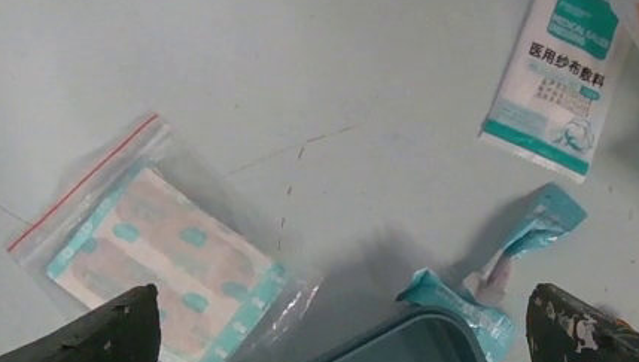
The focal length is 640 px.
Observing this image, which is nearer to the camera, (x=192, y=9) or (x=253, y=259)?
(x=253, y=259)

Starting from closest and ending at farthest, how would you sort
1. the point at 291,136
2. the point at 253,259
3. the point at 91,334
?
the point at 91,334
the point at 253,259
the point at 291,136

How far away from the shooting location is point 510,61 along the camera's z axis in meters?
0.329

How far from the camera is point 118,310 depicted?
124mm

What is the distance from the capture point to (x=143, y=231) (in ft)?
0.976

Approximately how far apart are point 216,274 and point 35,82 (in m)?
0.121

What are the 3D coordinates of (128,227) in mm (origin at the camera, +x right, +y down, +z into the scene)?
(-88, 22, 298)

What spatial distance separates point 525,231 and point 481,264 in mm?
27

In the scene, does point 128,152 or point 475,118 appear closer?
point 128,152

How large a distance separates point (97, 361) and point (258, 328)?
0.636 ft

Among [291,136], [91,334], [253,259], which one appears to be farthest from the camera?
[291,136]

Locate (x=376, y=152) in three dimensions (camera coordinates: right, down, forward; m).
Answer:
(0.028, -0.014, 0.317)

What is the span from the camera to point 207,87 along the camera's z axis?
1.018 ft

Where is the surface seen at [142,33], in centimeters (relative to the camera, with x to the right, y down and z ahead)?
(-8.3, -6.9, 30.9)

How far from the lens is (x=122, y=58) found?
307 mm

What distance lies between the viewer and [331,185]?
313 mm

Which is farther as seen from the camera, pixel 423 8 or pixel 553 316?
pixel 423 8

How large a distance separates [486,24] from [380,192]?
10.4cm

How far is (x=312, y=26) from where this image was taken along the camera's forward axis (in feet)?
1.046

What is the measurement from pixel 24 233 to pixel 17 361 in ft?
0.704

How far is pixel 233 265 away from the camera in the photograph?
0.959 ft

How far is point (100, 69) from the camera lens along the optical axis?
0.305 meters
